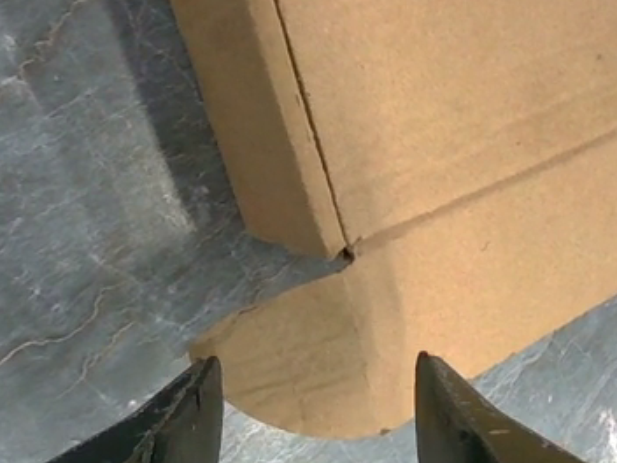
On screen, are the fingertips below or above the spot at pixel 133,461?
above
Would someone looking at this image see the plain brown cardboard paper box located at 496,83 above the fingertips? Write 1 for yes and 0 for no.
1
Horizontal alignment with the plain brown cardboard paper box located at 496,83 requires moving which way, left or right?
right
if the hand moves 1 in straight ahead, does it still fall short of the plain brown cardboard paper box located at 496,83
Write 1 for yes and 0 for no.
1
